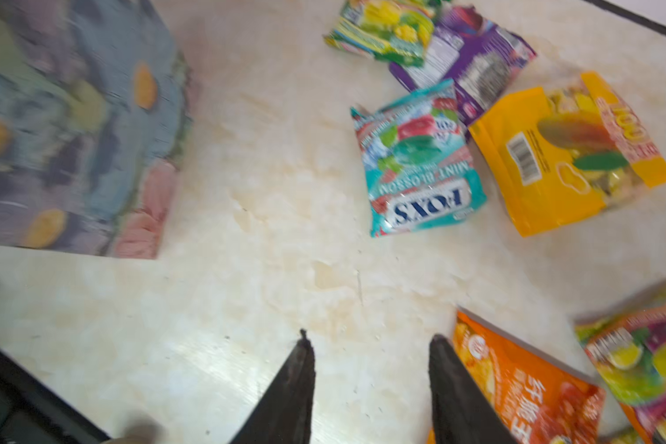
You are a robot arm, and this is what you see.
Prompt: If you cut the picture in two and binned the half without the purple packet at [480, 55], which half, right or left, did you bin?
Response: left

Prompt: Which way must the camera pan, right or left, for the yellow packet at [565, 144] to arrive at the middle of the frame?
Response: right

